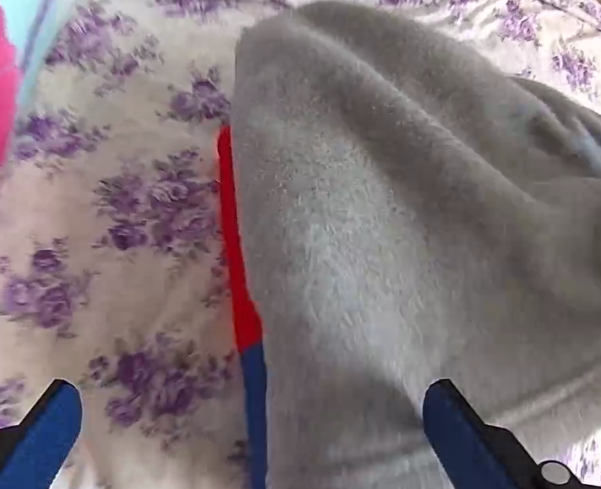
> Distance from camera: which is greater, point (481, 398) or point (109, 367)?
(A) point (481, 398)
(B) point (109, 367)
B
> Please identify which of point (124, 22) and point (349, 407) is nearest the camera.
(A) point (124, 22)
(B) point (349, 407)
B
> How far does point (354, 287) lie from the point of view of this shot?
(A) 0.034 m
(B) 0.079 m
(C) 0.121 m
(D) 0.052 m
C
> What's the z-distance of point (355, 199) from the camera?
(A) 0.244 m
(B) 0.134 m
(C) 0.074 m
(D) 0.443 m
B
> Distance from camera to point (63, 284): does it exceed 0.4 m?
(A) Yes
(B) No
B
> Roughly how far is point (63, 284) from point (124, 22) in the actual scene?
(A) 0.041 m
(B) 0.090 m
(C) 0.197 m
C
